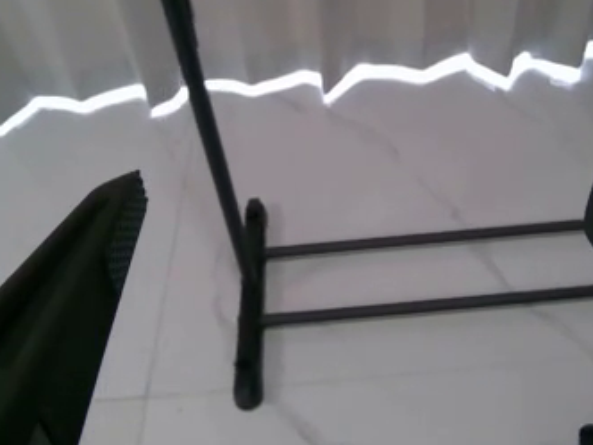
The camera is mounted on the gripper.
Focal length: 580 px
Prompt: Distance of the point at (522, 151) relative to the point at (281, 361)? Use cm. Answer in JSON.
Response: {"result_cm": 67.5}

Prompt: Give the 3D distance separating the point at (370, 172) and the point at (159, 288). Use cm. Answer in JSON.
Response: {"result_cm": 47.2}

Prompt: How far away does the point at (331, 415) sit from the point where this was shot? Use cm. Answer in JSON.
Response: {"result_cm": 80.8}

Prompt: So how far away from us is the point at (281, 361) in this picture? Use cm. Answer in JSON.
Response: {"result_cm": 88.0}

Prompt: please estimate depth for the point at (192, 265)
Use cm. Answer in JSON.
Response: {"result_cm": 104.5}

